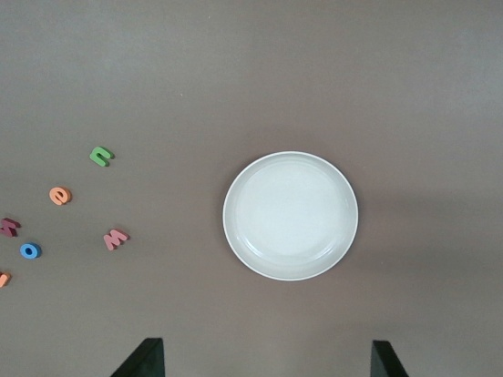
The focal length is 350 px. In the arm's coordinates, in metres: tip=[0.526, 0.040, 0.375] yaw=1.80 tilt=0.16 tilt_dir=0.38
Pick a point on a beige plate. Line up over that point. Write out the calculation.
Beige plate: pixel (290, 214)
Going straight down, the gripper lands at: (277, 191)
Offset right in the picture ≈ 0.018 m
Offset up in the picture ≈ -0.036 m
Picture right, in the arm's axes = (cos(yaw), sin(yaw)) = (cos(1.80), sin(1.80)) = (-0.227, 0.974)
Picture up, in the arm's axes = (-sin(yaw), cos(yaw)) = (-0.974, -0.227)
Move = offset right · picture right + offset up · picture up = 0.018 · (-0.227, 0.974) + (-0.036) · (-0.974, -0.227) = (0.031, 0.026) m
New position = tip + move = (0.526, 0.040) + (0.031, 0.026) = (0.557, 0.066) m
Length of the move = √(0.031² + 0.026²) = 0.040 m
Lined up to begin with (within 0.02 m)? 0.040 ≥ 0.02, so no
